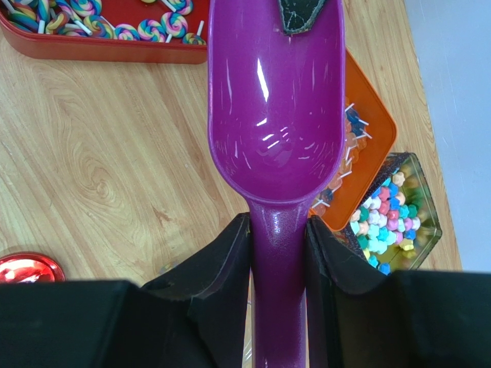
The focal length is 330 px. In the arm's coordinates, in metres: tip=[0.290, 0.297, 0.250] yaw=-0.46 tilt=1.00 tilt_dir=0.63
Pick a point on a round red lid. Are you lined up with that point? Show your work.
Round red lid: pixel (18, 270)
Where the gripper would land, going straight down: (146, 193)
Offset right in the picture ≈ -0.106 m
Offset up in the picture ≈ -0.060 m
Picture right, in the arm's axes = (cos(yaw), sin(yaw)) = (cos(-0.46), sin(-0.46)) = (0.896, -0.444)
Picture up, in the arm's axes = (-sin(yaw), cos(yaw)) = (0.444, 0.896)
Move = offset right * picture right + offset up * picture up = -0.106 * (0.896, -0.444) + (-0.060) * (0.444, 0.896) = (-0.122, -0.007) m
Target = tip + move = (0.290, 0.297) + (-0.122, -0.007) = (0.168, 0.290) m
Distance to move = sqrt((-0.122)^2 + (-0.007)^2) = 0.122 m
Lined up (within 0.02 m)? 0.122 >= 0.02, so no
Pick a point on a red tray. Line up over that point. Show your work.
Red tray: pixel (91, 50)
Where the gripper would land, going straight down: (146, 193)
Offset right in the picture ≈ -0.051 m
Offset up in the picture ≈ 0.125 m
Picture right, in the arm's axes = (cos(yaw), sin(yaw)) = (cos(-0.46), sin(-0.46)) = (0.896, -0.444)
Picture up, in the arm's axes = (-sin(yaw), cos(yaw)) = (0.444, 0.896)
Move = offset right * picture right + offset up * picture up = -0.051 * (0.896, -0.444) + 0.125 * (0.444, 0.896) = (0.010, 0.135) m
Target = tip + move = (0.290, 0.297) + (0.010, 0.135) = (0.300, 0.432) m
Distance to move = sqrt(0.010^2 + 0.135^2) = 0.135 m
Already lined up (within 0.02 m)? 0.135 >= 0.02, so no
